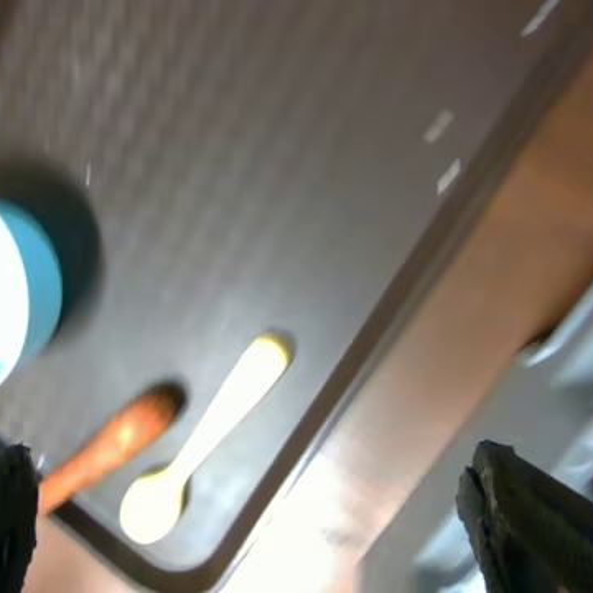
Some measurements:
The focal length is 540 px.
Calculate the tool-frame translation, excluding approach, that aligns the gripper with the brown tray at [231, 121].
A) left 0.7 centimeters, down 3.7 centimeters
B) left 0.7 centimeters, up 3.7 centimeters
B

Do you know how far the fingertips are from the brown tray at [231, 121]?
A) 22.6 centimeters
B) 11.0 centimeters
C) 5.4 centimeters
A

